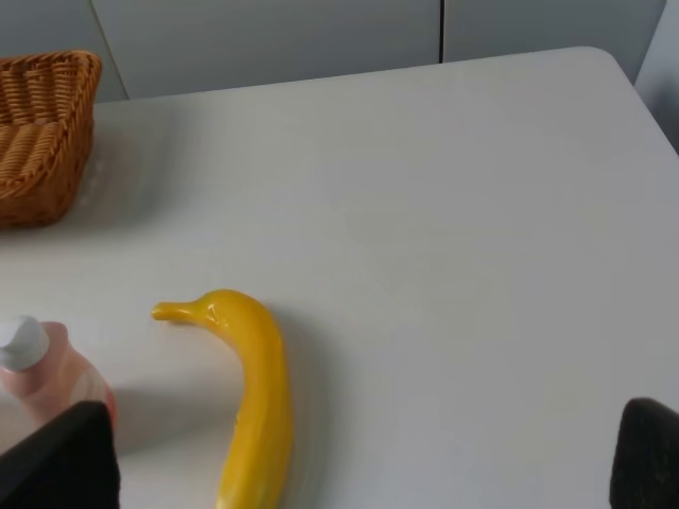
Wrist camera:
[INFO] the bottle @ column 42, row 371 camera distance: 0.346 meters
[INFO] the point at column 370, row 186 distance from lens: 0.551 meters
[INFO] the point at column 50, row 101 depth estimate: 0.628 meters
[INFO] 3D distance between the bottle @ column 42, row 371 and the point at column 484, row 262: 0.305 meters
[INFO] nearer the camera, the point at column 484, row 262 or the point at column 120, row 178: The point at column 484, row 262
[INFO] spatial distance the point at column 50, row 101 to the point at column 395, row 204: 0.354 meters
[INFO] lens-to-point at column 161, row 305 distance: 0.465 meters
